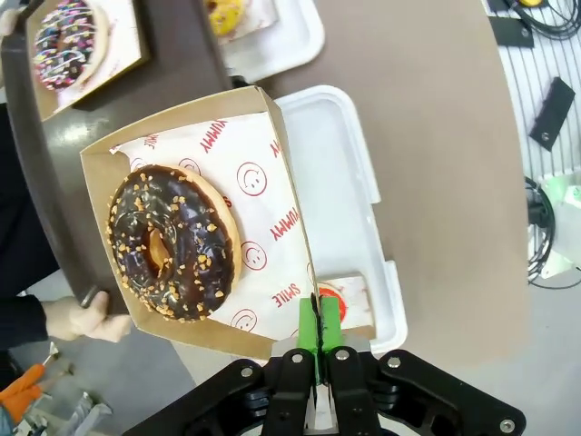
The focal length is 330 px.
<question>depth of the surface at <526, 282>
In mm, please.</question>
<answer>483 mm</answer>
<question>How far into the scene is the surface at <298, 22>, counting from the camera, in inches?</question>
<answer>15.8 in</answer>
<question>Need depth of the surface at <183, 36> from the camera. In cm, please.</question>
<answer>24.7 cm</answer>
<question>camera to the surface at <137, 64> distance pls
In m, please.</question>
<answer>0.257 m</answer>
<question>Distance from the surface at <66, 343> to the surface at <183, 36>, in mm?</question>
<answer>3077 mm</answer>
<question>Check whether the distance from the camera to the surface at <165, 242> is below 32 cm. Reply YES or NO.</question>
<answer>YES</answer>
